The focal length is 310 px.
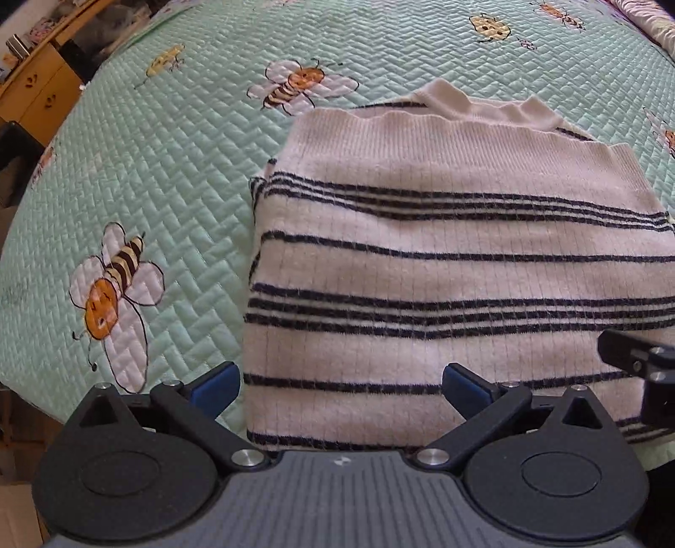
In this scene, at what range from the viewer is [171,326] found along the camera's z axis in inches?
9.30

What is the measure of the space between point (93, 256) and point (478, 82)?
1.624ft

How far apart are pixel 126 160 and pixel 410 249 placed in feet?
1.272

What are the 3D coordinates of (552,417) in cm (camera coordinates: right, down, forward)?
(5.9, 3.6, 6.8)

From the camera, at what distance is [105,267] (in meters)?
0.270

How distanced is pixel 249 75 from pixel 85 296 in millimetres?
344

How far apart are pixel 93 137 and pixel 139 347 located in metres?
0.427

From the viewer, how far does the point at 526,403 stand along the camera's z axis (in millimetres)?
80

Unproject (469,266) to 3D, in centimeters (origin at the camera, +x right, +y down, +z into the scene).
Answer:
(8.4, -1.4, 19.5)

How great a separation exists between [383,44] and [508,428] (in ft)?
1.480

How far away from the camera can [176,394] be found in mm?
83

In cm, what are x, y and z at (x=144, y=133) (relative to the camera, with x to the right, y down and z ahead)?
(-27.5, -21.7, 33.7)

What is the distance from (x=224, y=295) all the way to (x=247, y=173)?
121mm

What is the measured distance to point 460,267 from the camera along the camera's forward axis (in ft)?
0.642

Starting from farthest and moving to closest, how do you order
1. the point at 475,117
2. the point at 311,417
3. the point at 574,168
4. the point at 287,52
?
the point at 287,52
the point at 475,117
the point at 574,168
the point at 311,417

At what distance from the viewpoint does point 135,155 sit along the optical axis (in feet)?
1.064

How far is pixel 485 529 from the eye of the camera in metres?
0.039

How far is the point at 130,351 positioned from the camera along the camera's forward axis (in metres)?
0.232

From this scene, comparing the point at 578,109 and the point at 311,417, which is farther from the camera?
the point at 578,109

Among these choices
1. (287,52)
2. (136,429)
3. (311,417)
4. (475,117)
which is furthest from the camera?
(287,52)

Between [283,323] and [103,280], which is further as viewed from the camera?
[103,280]

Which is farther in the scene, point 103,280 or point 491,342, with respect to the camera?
point 103,280

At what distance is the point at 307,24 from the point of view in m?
0.373
